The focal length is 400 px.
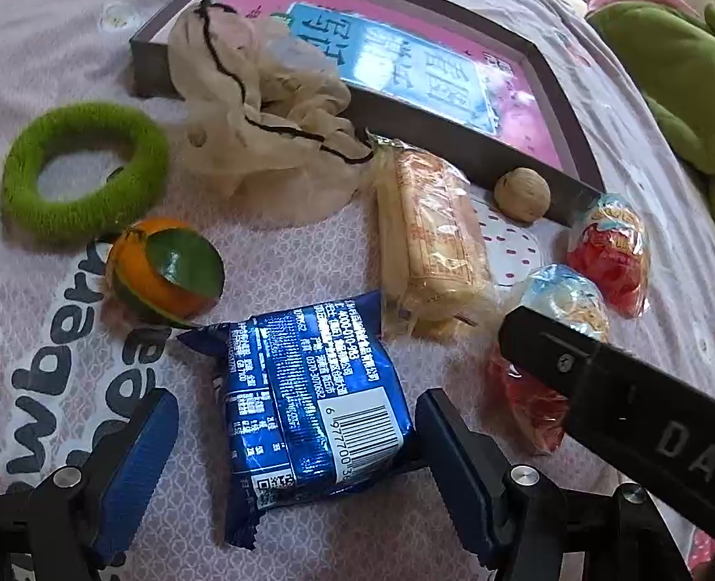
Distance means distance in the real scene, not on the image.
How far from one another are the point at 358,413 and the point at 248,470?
0.033m

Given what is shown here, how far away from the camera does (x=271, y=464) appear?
0.307 feet

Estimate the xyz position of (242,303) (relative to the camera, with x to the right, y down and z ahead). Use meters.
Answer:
(-0.041, 0.005, 0.140)

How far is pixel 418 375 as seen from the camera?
0.143 m

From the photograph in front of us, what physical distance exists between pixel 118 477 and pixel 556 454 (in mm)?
160

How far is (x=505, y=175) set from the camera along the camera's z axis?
211 millimetres

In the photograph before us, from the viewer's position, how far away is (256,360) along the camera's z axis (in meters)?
0.106

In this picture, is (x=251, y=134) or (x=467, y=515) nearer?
(x=467, y=515)

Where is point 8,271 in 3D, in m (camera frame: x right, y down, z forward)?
(-0.132, -0.007, 0.112)

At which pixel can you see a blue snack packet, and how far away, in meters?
[307,395], 0.105 meters

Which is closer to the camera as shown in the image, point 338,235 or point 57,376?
point 57,376

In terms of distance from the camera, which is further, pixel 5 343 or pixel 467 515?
pixel 5 343

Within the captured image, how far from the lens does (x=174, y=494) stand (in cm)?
9.8

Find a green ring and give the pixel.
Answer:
(85, 171)

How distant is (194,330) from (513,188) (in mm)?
175

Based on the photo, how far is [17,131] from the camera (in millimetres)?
136

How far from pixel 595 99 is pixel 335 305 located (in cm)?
46.1

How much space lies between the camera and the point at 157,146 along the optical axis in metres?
0.146

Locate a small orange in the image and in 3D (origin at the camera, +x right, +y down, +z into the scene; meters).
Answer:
(167, 267), at (-0.058, -0.007, 0.115)

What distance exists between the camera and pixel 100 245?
0.442ft
